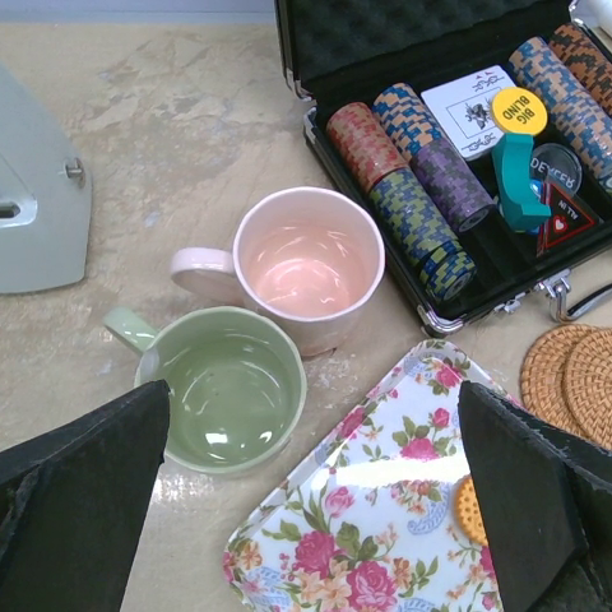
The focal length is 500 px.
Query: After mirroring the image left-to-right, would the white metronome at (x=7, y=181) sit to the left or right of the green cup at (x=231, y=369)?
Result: right
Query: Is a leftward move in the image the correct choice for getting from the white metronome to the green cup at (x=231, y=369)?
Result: no
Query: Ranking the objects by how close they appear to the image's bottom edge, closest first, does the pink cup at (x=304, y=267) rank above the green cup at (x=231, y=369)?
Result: no
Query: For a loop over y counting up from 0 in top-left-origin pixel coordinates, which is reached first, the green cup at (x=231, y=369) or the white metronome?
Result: the white metronome
